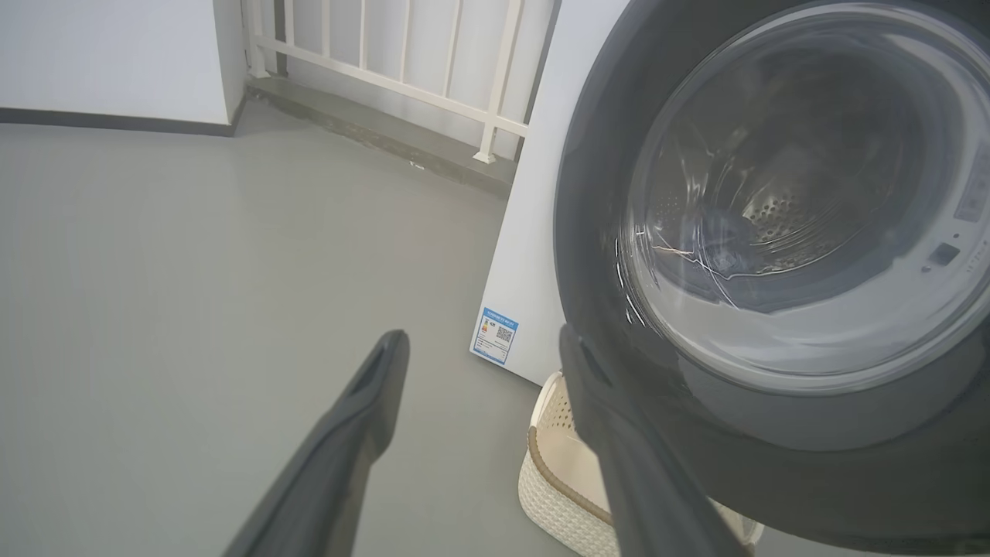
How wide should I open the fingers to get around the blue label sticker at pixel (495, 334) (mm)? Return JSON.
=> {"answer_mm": 66}
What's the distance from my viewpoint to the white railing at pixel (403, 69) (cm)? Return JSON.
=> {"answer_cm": 121.5}
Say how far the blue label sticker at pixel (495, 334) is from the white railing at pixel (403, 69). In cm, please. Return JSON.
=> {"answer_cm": 98.5}
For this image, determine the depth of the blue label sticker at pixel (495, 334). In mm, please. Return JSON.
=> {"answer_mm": 665}
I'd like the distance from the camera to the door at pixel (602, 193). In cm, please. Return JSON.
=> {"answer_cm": 46.4}
